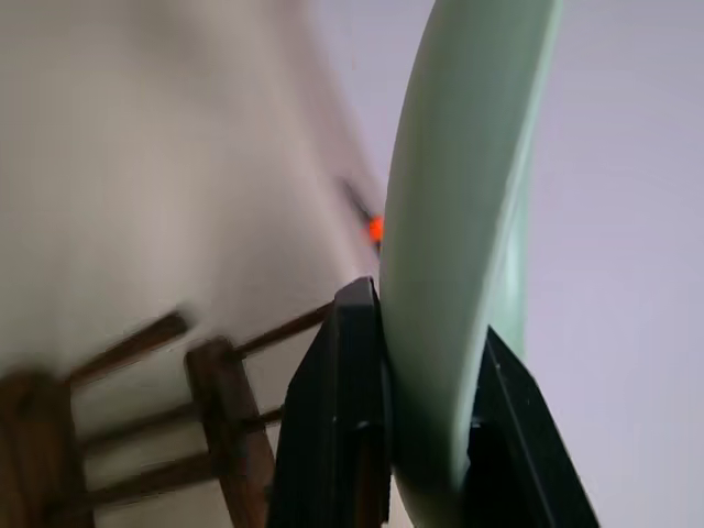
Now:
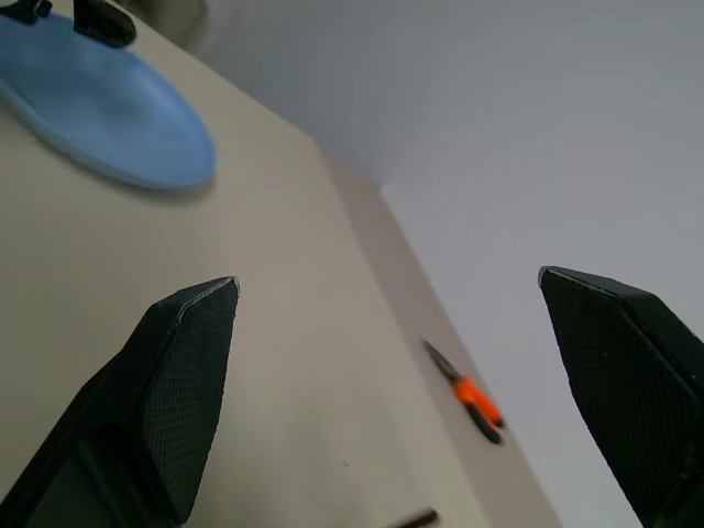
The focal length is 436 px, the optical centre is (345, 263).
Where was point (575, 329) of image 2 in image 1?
on the gripper
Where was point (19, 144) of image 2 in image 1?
out of view
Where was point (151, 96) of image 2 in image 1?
out of view
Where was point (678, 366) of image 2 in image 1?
on the gripper
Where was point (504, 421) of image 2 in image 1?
hidden
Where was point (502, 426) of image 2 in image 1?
hidden
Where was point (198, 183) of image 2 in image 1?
out of view
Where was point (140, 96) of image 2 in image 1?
out of view
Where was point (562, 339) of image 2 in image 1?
on the gripper
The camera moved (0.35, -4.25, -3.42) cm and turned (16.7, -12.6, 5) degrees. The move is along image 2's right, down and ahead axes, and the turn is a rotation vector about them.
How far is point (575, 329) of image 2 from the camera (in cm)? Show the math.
Same point in image 1: it moves with the camera, so can't triangulate
Depth by eye ~ 8.7 cm
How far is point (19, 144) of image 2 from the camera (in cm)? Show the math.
Same point in image 1: out of view, so can't triangulate
Depth by eye ~ 27.3 cm
